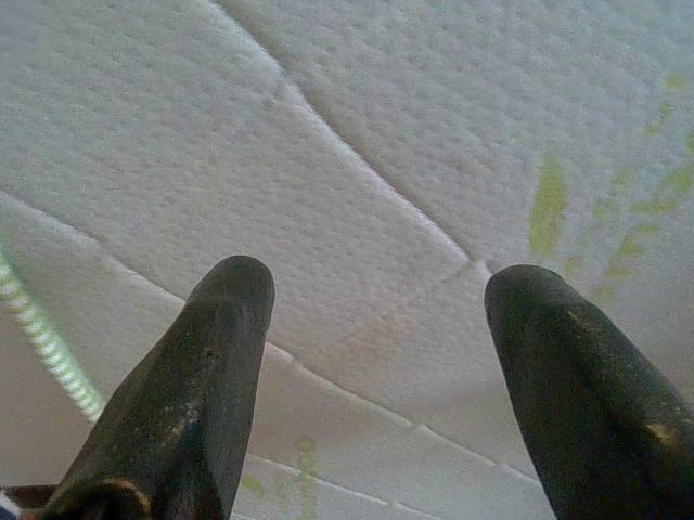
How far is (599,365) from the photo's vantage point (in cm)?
6.3

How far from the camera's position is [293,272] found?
170mm

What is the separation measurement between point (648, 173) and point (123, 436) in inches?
6.53

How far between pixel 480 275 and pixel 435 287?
0.73 inches

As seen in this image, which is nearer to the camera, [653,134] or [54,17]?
[54,17]

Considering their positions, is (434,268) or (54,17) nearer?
(54,17)

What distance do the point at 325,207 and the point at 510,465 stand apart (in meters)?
0.284

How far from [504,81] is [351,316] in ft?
0.361

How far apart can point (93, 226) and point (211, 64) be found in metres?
0.075

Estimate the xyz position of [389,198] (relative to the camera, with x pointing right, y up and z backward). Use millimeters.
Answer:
(15, 21, -146)

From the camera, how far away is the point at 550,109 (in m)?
0.126

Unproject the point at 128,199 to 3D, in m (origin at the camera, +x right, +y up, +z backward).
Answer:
(-0.071, 0.021, -0.145)

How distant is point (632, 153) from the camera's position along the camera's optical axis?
0.454ft

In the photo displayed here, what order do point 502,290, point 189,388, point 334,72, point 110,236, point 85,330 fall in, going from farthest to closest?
1. point 85,330
2. point 110,236
3. point 334,72
4. point 502,290
5. point 189,388

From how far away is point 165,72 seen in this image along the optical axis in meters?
0.117

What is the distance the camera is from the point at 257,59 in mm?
115

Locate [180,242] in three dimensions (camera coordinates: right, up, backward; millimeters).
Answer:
(-59, 7, -159)

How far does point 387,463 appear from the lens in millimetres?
313

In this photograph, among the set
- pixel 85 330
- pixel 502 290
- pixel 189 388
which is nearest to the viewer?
pixel 189 388

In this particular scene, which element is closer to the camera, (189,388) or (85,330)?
(189,388)

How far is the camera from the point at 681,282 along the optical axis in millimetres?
187

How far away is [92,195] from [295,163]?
68mm

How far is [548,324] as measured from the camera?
74 millimetres
